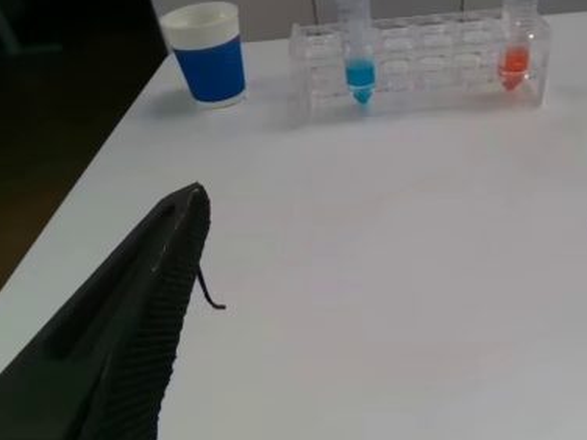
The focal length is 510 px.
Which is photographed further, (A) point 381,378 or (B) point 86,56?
(B) point 86,56

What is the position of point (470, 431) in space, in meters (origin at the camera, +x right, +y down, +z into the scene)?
(0.089, 0.107, 0.244)

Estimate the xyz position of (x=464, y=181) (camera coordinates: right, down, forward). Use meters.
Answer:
(0.138, -0.031, 0.394)

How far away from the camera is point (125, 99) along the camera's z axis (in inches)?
97.78

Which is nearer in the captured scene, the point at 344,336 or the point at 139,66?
the point at 344,336

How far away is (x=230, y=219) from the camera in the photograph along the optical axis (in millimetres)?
407

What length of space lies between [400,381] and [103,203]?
0.30 meters

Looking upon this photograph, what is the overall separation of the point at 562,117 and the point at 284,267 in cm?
29.8

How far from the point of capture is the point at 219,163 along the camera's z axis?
0.47 m

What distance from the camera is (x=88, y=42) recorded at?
124.56 inches

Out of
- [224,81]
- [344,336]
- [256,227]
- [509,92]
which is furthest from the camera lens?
[224,81]

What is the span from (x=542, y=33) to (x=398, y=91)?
5.47 inches

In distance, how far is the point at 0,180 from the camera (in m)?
2.09

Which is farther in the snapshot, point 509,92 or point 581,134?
point 509,92

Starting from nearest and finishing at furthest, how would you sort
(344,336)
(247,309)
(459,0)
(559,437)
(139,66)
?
(559,437) → (344,336) → (247,309) → (459,0) → (139,66)

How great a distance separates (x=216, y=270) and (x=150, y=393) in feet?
0.92

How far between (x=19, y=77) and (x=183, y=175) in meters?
2.88

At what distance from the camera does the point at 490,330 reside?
28.6 cm

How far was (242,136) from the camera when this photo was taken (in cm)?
50.3

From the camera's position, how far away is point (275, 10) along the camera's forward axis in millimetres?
1339

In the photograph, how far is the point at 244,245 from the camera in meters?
0.38

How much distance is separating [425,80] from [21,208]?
1.82m

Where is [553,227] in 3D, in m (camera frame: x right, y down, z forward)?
(0.184, 0.005, 0.339)
